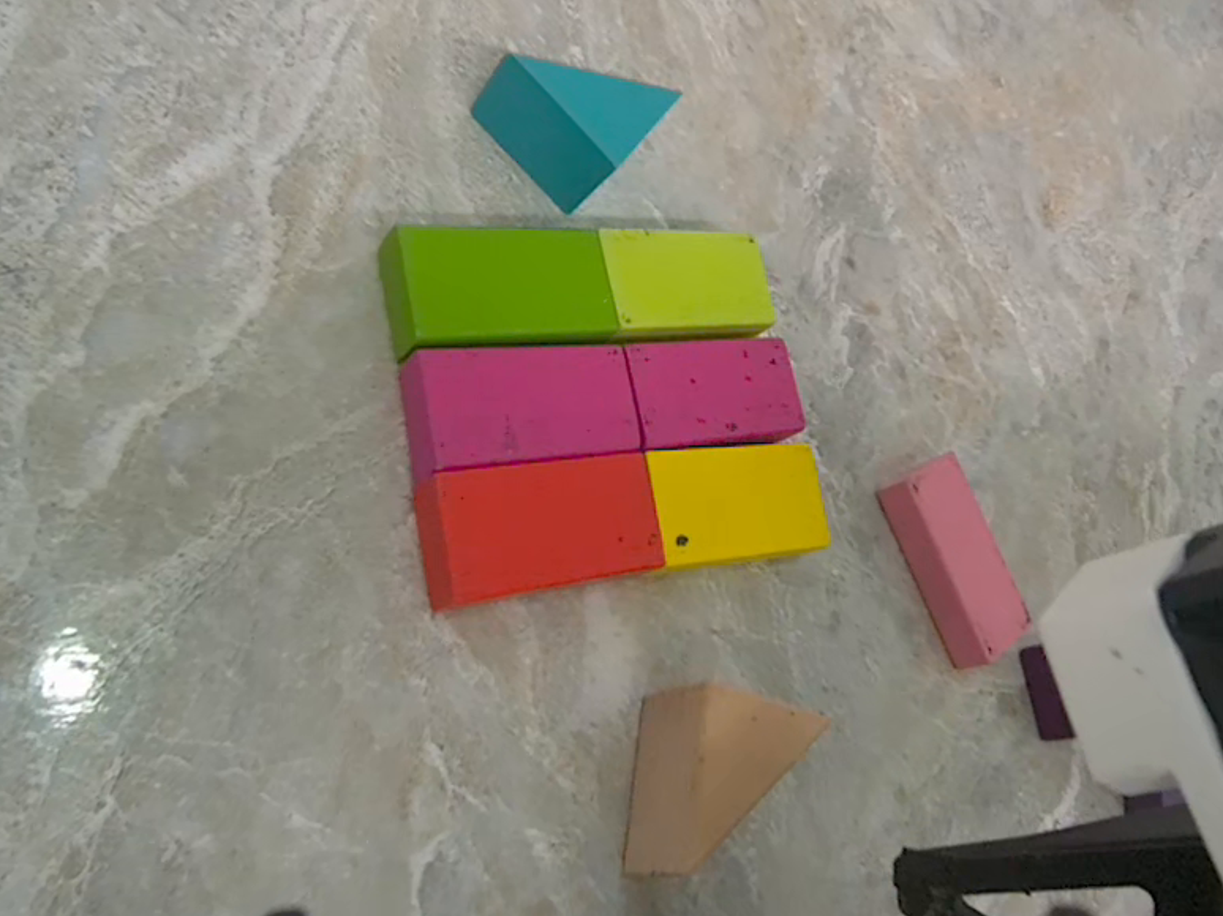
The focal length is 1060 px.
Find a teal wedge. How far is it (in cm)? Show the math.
Location: (568, 123)
Edge pixels: (524, 57), (627, 160)
Span in the image = √((627 - 524)² + (160 - 57)²) = 146 px
Real span ≈ 3.8 cm
Distance = focal length · real span / span in the image = 1060 · 3.8 / 146 = 27.6 cm
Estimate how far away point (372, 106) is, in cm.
29.2
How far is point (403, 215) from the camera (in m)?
0.286
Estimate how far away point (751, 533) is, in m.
0.298
